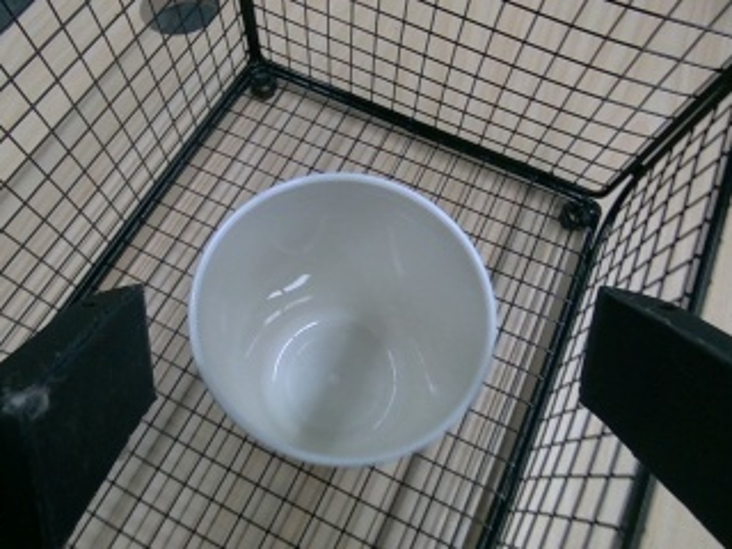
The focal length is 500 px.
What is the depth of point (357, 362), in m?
0.213
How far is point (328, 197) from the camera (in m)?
0.137
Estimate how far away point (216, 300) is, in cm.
13.1
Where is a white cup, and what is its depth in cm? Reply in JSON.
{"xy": [344, 316], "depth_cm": 20.9}
